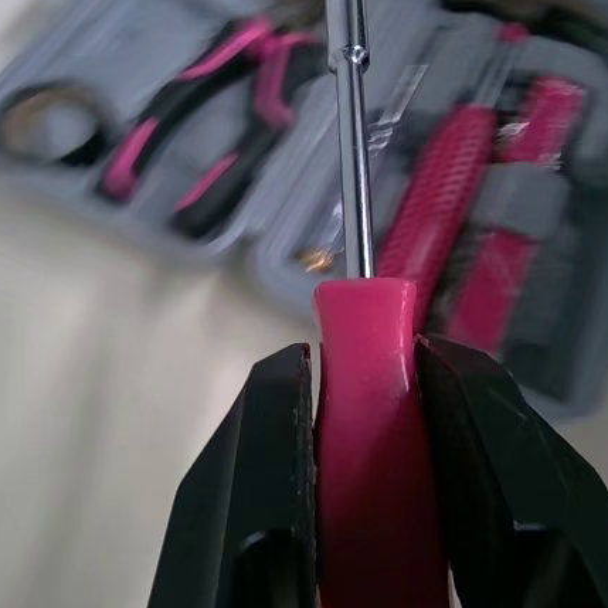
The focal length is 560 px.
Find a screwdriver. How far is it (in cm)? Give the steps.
Location: (454, 160)
Endpoints: (419, 157), (480, 182)
Size in the image = sqrt((480 - 419)^2 + (182 - 157)^2) = 66 px
Physical size ≈ 2.4 cm
Depth = focal length * physical size / size in the image = 560 * 2.4 / 66 = 20.4 cm
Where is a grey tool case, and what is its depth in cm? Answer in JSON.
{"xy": [132, 26], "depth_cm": 23.1}
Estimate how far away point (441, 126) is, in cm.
21.0
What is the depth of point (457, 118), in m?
0.210
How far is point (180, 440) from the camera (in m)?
0.179
